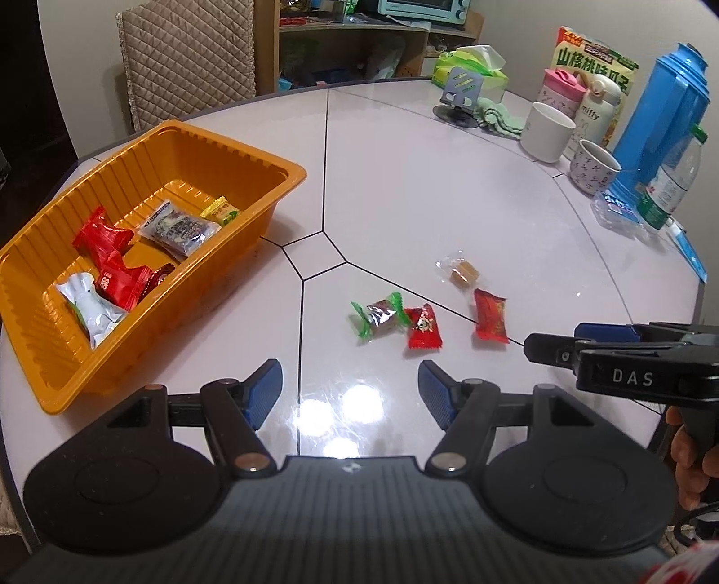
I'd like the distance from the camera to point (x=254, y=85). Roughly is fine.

Roughly 38 in.

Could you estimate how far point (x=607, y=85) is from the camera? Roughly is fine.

Roughly 15 in.

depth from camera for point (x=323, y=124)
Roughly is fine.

Roughly 18 in.

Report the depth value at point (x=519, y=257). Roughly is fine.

Roughly 13 in.

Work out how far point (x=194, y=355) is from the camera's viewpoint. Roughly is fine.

Roughly 9 in.

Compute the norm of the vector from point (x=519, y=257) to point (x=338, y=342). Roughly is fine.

Roughly 9 in.

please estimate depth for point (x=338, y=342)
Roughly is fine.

Roughly 10 in.

